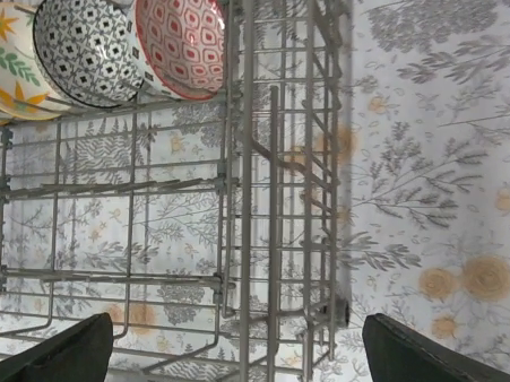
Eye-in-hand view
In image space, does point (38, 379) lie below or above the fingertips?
below
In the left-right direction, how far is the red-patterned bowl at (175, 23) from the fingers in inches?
left 2.7 inches
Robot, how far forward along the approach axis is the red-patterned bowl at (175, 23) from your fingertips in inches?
15.1 inches
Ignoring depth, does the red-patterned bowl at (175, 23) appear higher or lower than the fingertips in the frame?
higher
